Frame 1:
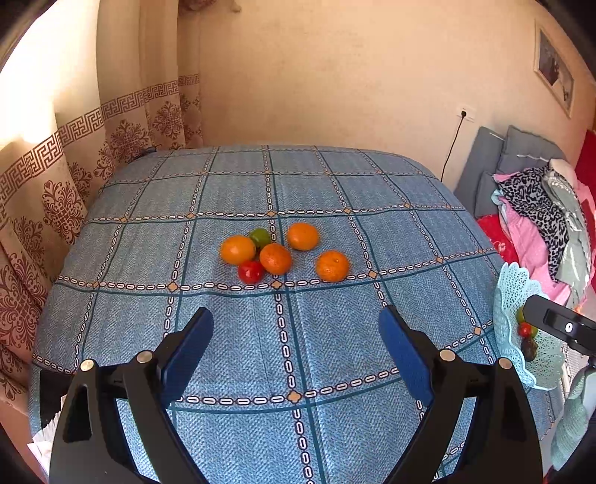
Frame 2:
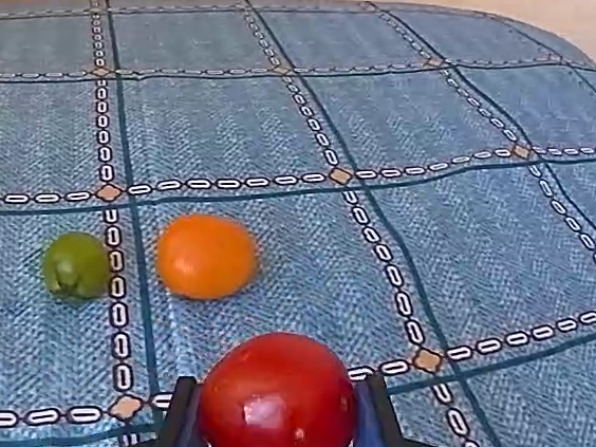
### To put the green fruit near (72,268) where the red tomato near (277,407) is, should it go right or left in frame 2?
Right

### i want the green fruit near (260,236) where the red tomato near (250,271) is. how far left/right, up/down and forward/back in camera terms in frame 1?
0.5 centimeters to the left, 4.0 centimeters down and 3.4 centimeters back

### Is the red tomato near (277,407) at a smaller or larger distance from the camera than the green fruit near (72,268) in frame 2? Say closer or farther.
Closer

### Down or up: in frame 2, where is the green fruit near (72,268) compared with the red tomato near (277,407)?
Up

